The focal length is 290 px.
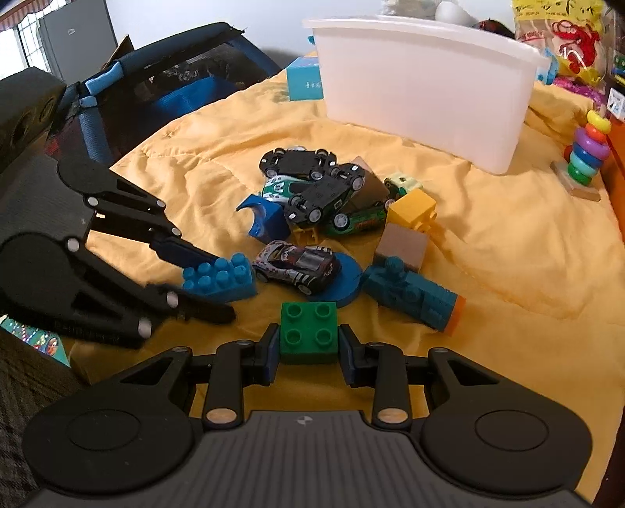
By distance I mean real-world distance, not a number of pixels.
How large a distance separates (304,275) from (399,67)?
8.96 inches

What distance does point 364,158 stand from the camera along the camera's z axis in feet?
0.904

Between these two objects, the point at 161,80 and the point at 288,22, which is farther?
the point at 288,22

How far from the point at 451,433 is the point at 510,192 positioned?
0.865 feet

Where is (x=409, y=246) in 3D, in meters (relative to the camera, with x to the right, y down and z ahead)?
(0.060, -0.010, 0.168)

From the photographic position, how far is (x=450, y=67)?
0.645ft

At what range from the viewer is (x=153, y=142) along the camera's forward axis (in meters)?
0.363

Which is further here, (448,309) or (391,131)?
(391,131)

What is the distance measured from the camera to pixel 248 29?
0.861 m

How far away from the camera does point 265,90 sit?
423 millimetres

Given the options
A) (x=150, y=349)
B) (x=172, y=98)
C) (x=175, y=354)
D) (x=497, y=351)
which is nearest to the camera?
(x=175, y=354)

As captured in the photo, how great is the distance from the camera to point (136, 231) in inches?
6.47

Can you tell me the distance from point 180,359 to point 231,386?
0.078 ft

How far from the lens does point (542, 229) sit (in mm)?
188

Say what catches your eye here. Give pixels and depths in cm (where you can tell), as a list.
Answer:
- silver racing car (297, 266): 17.3 cm
- blue arch block (266, 219): 19.7 cm
- ring stacker (586, 152)
- yellow brick (412, 209): 18.0 cm
- brown cube (402, 246): 16.8 cm
- teal toy train (410, 293): 15.0 cm

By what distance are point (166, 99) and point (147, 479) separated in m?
0.819

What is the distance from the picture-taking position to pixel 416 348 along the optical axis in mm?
146

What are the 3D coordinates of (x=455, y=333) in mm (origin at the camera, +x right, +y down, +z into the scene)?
(83, 40, 149)
